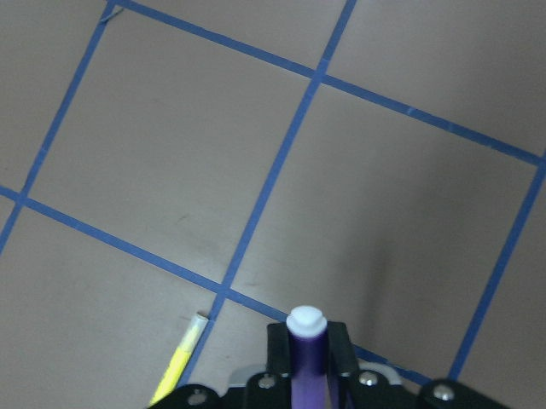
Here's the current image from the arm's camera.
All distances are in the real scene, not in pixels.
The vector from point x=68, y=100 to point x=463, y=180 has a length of 41.8 cm.
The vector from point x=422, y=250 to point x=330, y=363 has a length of 28.4 cm.
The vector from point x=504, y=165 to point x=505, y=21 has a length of 14.5 cm.
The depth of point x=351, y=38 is 40.5 cm.
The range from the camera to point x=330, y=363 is 13.2 cm.
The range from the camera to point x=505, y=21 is 39.3 cm.
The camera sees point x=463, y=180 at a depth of 38.7 cm.
